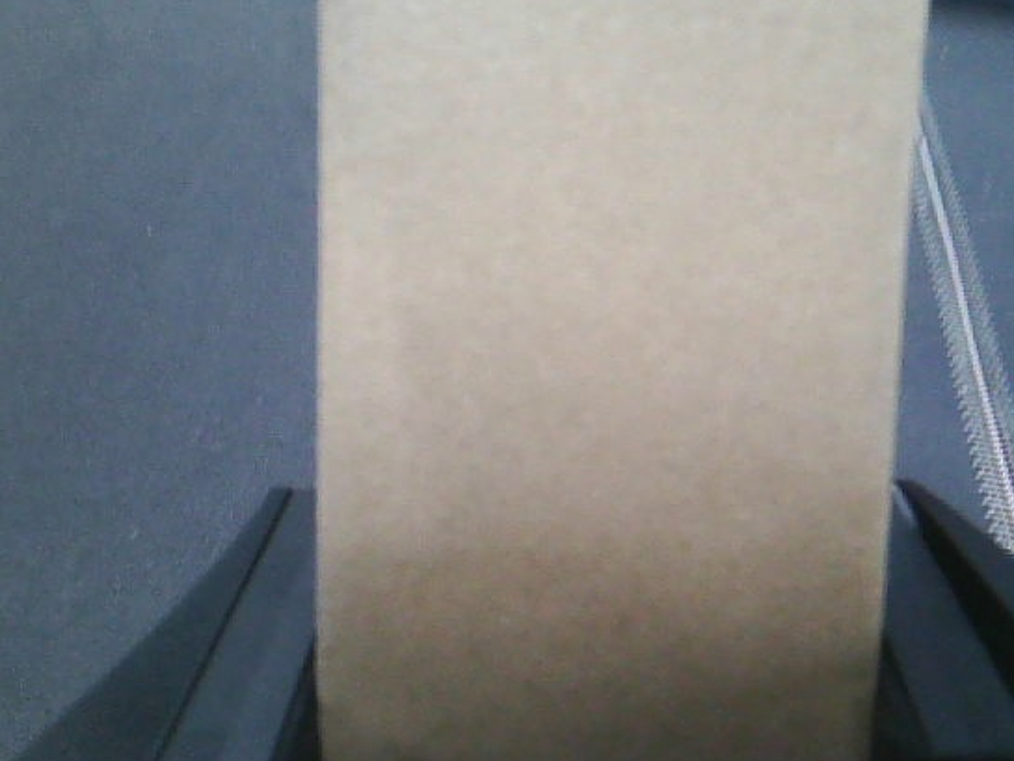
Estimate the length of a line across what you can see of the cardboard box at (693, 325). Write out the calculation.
True span ~ 4.8 cm
Opposite edges: (320, 325), (901, 325)
Span in pixels = 901 - 320 = 581 px
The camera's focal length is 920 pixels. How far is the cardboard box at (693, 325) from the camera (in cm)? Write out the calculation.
Distance = focal length * true span / span in pixels = 920 * 4.8 / 581 = 7.6 cm
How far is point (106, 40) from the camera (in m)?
0.610
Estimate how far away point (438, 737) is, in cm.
7.8
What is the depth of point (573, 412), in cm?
7.5
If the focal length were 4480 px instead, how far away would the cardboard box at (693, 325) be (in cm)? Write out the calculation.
Distance = focal length * true span / span in pixels = 4480 * 4.8 / 581 = 37.0 cm
